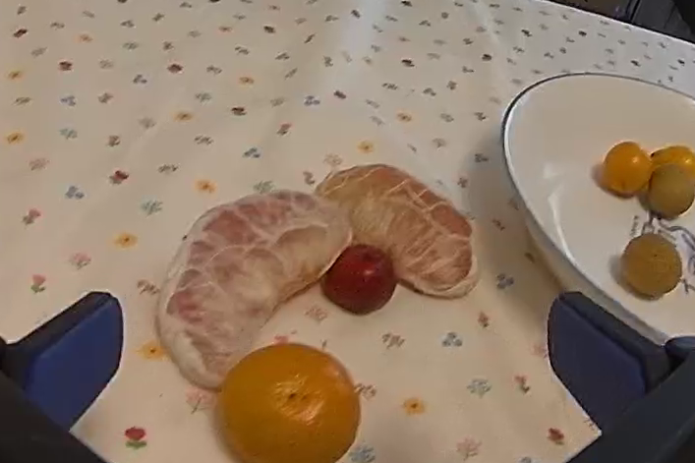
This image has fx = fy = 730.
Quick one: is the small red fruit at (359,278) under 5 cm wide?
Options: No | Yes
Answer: Yes
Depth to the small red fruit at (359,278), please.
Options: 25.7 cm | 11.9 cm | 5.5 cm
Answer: 25.7 cm
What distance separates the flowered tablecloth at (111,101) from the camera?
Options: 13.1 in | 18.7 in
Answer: 13.1 in
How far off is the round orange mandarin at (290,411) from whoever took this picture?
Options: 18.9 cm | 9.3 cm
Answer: 18.9 cm
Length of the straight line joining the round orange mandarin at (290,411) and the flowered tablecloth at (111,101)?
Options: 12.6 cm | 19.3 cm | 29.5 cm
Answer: 19.3 cm
